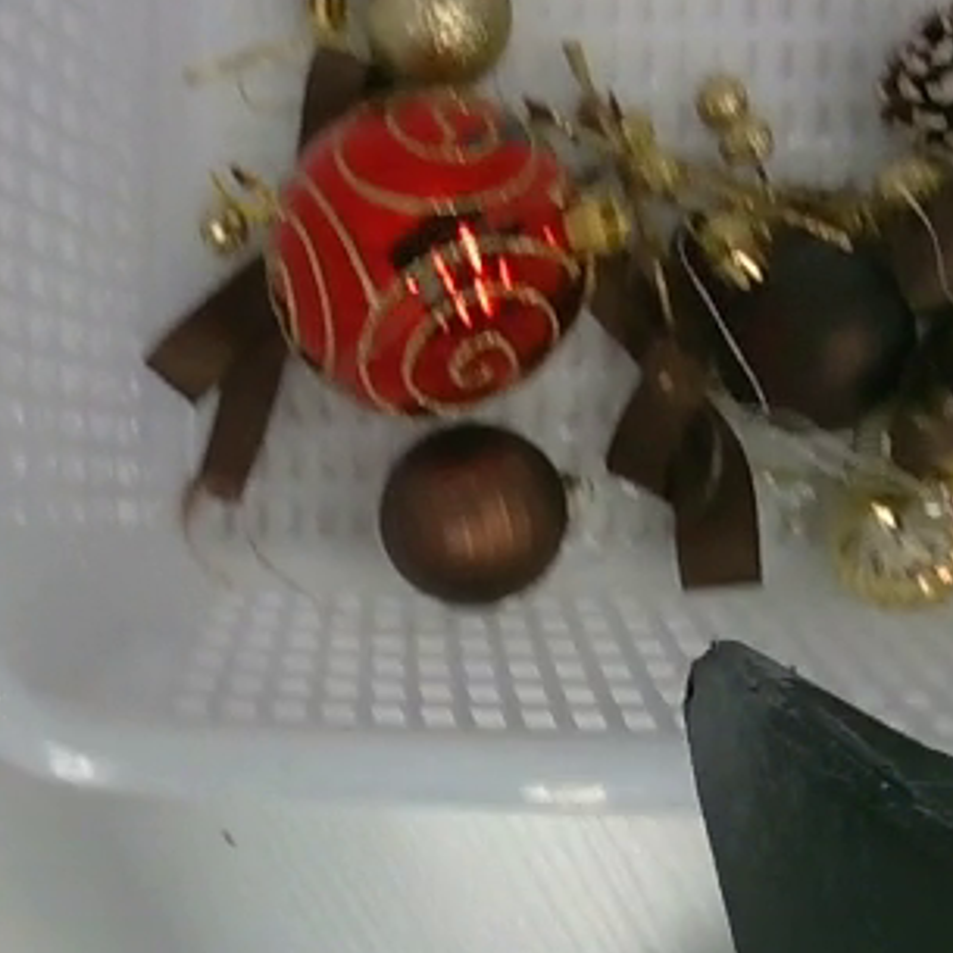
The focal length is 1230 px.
Could a parallel gripper set to 4 centimeters close around the red bauble at (426, 267)? Write 1 for yes and 0 for no. Answer: 0
From where this photo was taken, how far away is the red bauble at (426, 267)? Answer: 26.6 centimeters
Distance, the red bauble at (426, 267) to the gold glitter ball at (442, 7)? Answer: 8.0 centimeters
